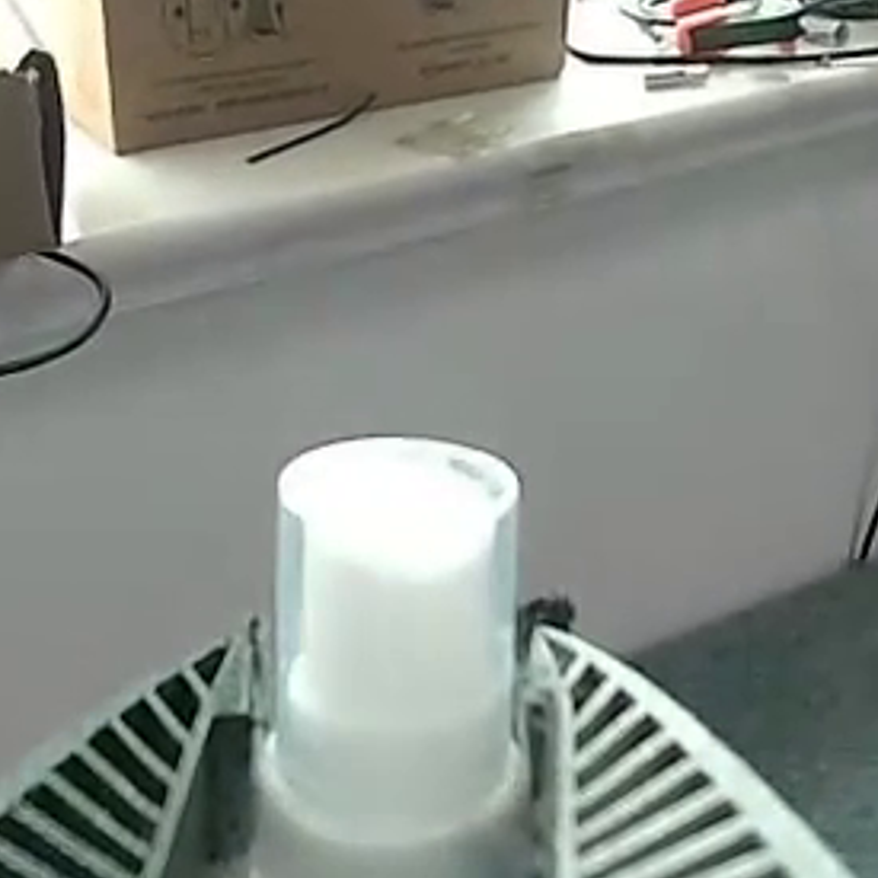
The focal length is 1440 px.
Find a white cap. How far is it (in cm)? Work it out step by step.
Position in the image: (394, 751)
Opposite edges: (392, 439), (392, 844)
Span in pixels = 844 - 439 = 405 px
Actual span ≈ 3.5 cm
Depth = focal length × actual span / span in pixels = 1440 × 3.5 / 405 = 12.4 cm
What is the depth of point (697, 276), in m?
0.595
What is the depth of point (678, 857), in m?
0.100
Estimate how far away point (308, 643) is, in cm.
12.1
